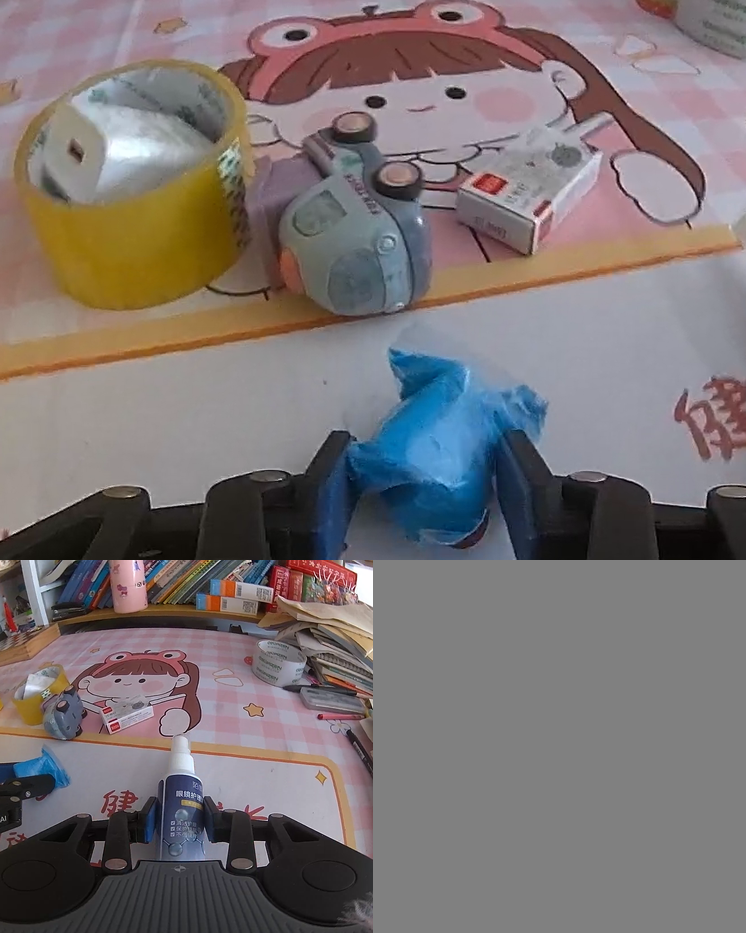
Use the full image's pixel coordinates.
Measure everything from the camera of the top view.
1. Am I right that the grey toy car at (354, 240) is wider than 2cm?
yes
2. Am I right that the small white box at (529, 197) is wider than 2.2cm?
yes
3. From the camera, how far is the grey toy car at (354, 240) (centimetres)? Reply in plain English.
Its depth is about 17.5cm.
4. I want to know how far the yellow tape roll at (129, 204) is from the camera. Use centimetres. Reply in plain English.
I'd estimate 17.5cm.
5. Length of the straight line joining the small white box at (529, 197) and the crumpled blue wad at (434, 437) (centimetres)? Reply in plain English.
11.0cm
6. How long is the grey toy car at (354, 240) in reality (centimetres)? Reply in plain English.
About 6.0cm.
